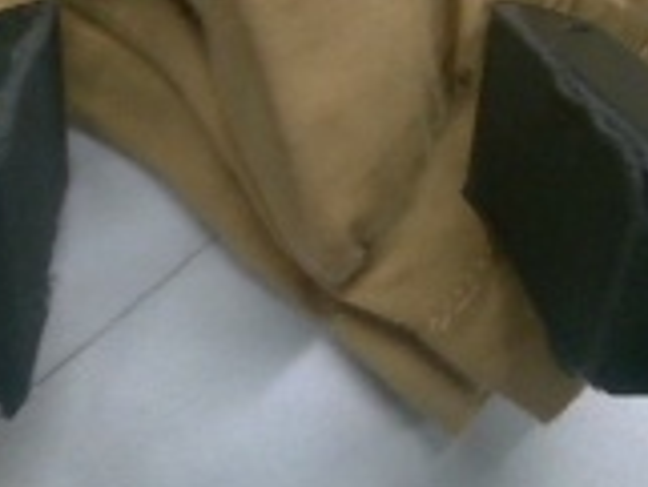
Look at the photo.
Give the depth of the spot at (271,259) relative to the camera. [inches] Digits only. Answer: 4.0
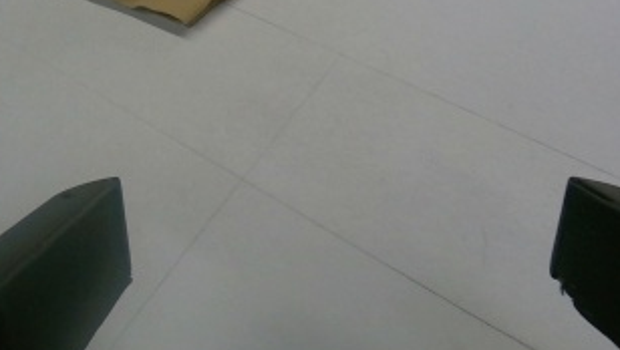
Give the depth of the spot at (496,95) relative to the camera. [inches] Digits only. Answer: 9.0
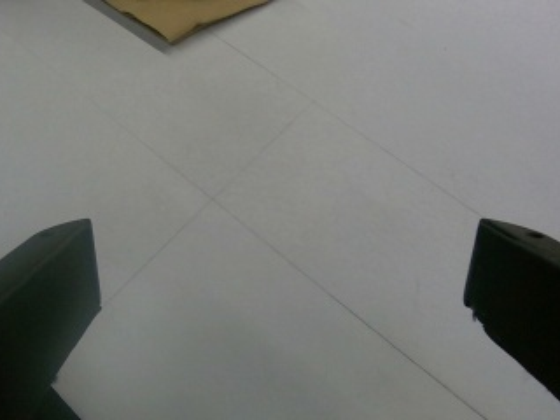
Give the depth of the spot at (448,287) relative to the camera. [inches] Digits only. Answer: 7.8
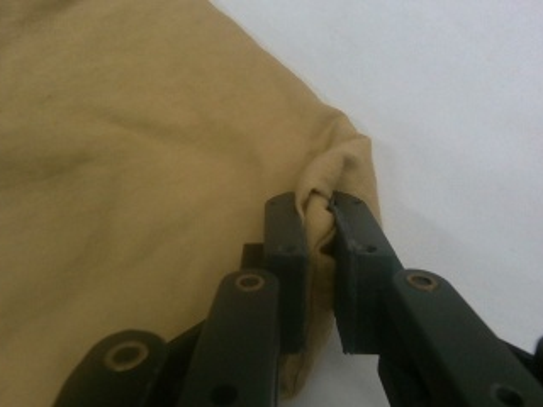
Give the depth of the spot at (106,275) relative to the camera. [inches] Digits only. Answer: 3.5
